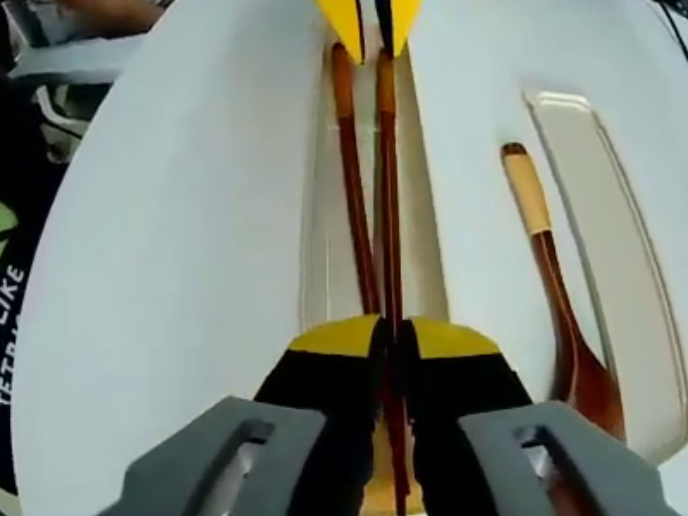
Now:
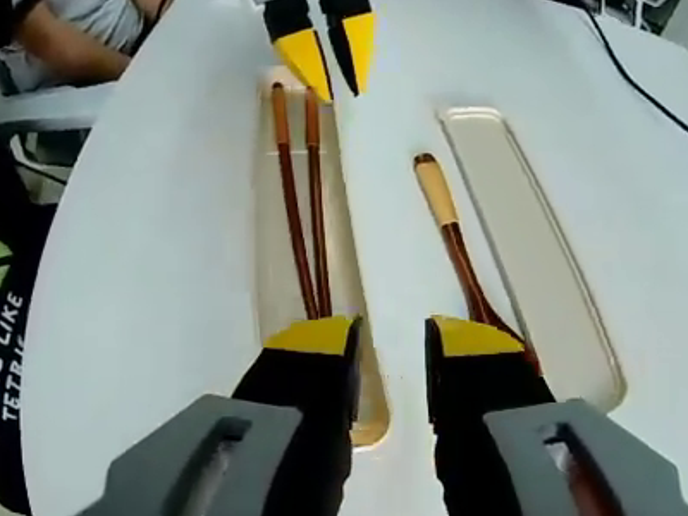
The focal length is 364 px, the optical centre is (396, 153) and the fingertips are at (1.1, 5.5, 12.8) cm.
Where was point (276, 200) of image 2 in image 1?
[334, 181]
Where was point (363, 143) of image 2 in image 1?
[443, 125]
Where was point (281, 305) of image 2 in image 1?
[334, 301]
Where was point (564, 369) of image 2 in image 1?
[641, 405]
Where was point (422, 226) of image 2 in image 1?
[510, 229]
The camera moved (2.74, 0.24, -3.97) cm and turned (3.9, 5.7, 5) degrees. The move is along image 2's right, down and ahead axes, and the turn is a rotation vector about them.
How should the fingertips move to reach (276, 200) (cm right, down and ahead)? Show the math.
Same point in image 1: (334, 181)
Lens distortion: too large to triangulate
Estimated depth ≈ 20.4 cm
Right of the camera ≈ -7.0 cm
Down from the camera ≈ 2.7 cm
Offset = (right, down, depth) - fingertips = (-7.0, 2.7, 20.4) - (1.1, 5.5, 12.8) = (-8.1, -2.8, 7.6) cm
Between the fingers? no
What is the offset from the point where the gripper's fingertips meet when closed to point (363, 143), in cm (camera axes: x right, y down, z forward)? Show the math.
Same point in image 1: (443, 125)
Lens distortion: small
Corrected for the turn = (443, 125) rotated by (-3.9, -5.7, -5) degrees = (405, 148)
Shift in x = 405 - 363 = 42 px
Pixels from centre = 405 - 396 = 9 px
Depth = (focal length * move right - pixels from centre * move ahead) / shift = (364 * 2.74 - 9 * (-3.97)) / 42 = (997.36 - (-35.73)) / 42 = 1033.09 / 42 = 24.6 cm
Right of the camera = (x - centre x) * depth / focal length = (363 - 396) * 24.6 / 364 = -2.2 cm
Down from the camera = (y - centre y) * depth / focal length = (143 - 153) * 24.6 / 364 = -0.7 cm
Offset = (right, down, depth) - fingertips = (-2.2, -0.7, 24.6) - (1.1, 5.5, 12.8) = (-3.3, -6.2, 11.8) cm
Between the fingers? no
